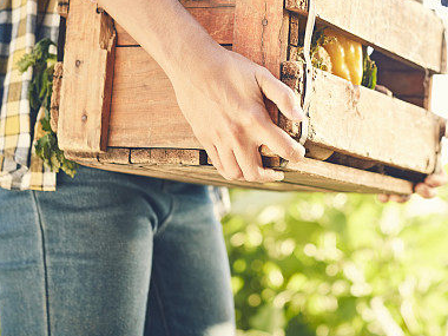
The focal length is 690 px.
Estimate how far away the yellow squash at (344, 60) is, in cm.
99.8
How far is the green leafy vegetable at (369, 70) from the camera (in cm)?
111.8
